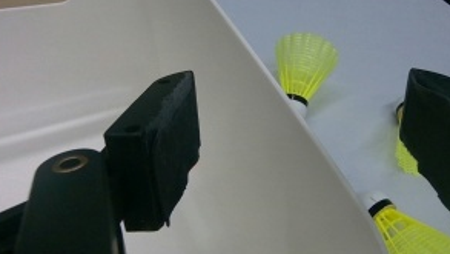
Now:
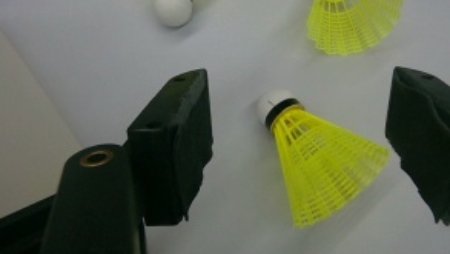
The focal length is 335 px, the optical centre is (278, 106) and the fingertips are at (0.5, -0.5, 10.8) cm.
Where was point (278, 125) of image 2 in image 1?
[377, 220]
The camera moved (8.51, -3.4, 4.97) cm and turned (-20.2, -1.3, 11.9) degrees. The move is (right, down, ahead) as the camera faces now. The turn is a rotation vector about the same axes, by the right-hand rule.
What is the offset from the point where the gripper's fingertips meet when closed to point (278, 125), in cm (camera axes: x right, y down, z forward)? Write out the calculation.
Match in image 1: (377, 220)
Lens distortion: small
Corrected for the turn = (377, 220) rotated by (20.2, 1.3, -11.9) degrees = (389, 76)
Shift in x = 389 - 278 = 111 px
Pixels from centre = 389 - 278 = 111 px
Depth = (focal length * move right - pixels from centre * move ahead) / shift = (335 * 8.51 - 111 * 4.97) / 111 = (2850.85 - 551.67) / 111 = 2299.18 / 111 = 20.7 cm
Right of the camera = (x - centre x) * depth / focal length = (278 - 278) * 20.7 / 335 = 0.0 cm
Down from the camera = (y - centre y) * depth / focal length = (125 - 106) * 20.7 / 335 = 1.2 cm
From the fingertips = (right, down, depth) - fingertips = (0.0, 1.2, 20.7) - (0.5, -0.5, 10.8) = (-0.5, 1.7, 9.9) cm
Would the fingertips close on that exact spot? no
